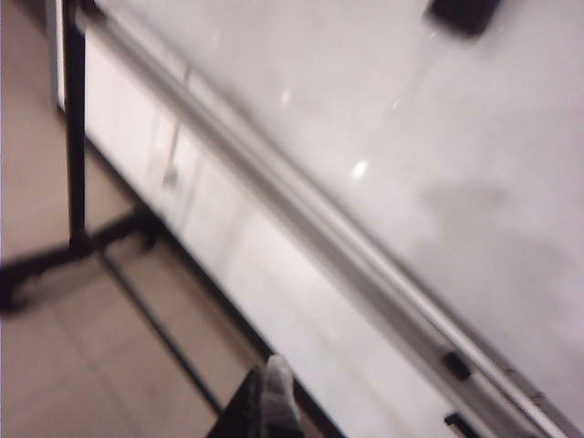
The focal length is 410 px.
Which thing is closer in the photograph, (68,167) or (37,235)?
(68,167)

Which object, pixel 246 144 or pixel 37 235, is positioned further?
pixel 37 235

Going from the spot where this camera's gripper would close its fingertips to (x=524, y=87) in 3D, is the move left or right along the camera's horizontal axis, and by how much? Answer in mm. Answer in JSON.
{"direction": "right", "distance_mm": 205}

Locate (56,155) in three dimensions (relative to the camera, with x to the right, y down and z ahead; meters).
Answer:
(-0.978, -0.252, 1.693)

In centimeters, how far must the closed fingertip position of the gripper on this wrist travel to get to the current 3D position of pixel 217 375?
140.6

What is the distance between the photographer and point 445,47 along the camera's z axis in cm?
39.4

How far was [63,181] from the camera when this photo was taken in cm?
162.6

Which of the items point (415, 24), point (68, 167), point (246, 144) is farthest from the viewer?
point (68, 167)

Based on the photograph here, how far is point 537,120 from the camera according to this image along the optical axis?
14.30 inches

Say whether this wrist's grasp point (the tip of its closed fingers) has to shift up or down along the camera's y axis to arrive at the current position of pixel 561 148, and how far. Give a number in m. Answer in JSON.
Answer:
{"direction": "up", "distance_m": 0.097}

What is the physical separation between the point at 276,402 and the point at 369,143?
439mm

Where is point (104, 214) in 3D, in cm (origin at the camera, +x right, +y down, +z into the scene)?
(-73.0, -1.0, 157.8)

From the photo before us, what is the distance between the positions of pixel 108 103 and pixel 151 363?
922mm

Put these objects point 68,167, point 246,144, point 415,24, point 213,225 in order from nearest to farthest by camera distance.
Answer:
point 415,24 < point 246,144 < point 68,167 < point 213,225

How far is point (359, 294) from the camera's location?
1.688 feet

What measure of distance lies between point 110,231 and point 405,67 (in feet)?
4.162

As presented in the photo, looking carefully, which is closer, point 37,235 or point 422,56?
point 422,56

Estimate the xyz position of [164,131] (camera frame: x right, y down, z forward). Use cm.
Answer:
(-42.4, -27.5, 133.2)

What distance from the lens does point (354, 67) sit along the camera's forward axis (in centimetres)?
46.8

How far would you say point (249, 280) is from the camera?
1.360 m

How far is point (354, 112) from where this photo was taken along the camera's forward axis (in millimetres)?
492

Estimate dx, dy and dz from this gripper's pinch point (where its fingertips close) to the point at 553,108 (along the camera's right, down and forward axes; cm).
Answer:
(22.5, -12.9, 25.5)

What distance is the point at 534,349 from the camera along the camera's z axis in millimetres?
450

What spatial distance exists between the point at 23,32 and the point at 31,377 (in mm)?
1813

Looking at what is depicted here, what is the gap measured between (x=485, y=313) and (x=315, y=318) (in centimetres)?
76.0

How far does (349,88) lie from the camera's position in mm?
485

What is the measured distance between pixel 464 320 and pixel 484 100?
25.9 centimetres
